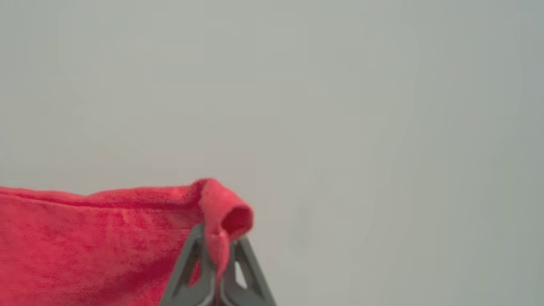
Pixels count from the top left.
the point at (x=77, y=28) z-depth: 33 centimetres
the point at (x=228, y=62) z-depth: 34 centimetres
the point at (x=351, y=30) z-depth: 35 centimetres
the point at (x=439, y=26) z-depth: 35 centimetres
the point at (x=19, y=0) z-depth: 33 centimetres
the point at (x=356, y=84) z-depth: 35 centimetres
